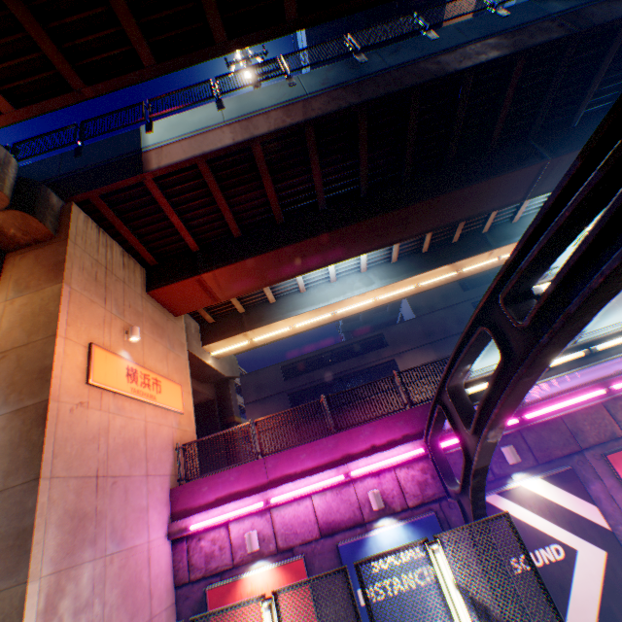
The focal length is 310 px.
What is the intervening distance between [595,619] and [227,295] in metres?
13.8

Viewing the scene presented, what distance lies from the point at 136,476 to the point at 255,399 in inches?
926

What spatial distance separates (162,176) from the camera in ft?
33.0

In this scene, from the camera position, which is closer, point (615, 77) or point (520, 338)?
point (520, 338)

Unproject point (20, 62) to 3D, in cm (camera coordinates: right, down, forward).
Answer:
(-637, -545, 683)

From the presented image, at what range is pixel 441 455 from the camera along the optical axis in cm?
764

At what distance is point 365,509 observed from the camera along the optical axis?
827 cm

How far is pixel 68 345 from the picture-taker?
23.9ft

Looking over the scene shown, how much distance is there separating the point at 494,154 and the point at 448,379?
1168cm

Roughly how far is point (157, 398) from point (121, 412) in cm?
170

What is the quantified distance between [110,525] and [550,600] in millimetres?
8079

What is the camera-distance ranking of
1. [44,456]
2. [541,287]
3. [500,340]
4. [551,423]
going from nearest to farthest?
1. [541,287]
2. [500,340]
3. [44,456]
4. [551,423]

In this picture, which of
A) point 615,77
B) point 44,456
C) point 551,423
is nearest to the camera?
point 44,456

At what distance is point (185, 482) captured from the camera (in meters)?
10.1

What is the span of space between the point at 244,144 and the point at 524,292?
9193 millimetres

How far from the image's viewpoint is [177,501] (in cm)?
907

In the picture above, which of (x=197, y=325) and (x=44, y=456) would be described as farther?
(x=197, y=325)

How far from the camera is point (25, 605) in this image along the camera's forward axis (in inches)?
189

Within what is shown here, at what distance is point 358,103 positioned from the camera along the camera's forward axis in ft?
31.2

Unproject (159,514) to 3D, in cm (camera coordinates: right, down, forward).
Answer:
(-411, 553, 845)

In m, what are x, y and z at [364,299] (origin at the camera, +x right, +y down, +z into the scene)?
(3.01, -0.62, 17.33)

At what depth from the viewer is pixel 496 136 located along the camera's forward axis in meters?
11.8

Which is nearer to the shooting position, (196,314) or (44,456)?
(44,456)
